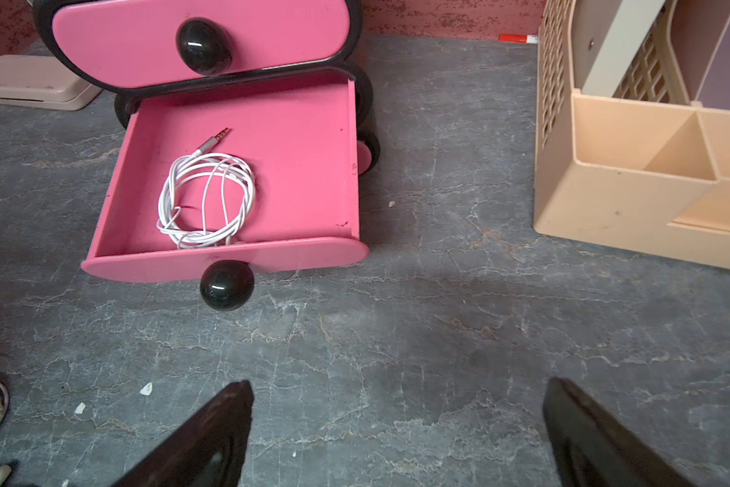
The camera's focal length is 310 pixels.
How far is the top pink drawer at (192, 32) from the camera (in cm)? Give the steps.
True size ≈ 18.2 cm
Edge pixels: (63, 52), (348, 10)
Apparent size = √((348 - 63)² + (52 - 10)²) = 288 px
Distance from the camera = focal length × true size / apparent size = 310 × 18.2 / 288 = 19.6 cm
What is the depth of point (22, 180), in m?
0.361
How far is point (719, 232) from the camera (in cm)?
22.3
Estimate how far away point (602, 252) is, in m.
0.272
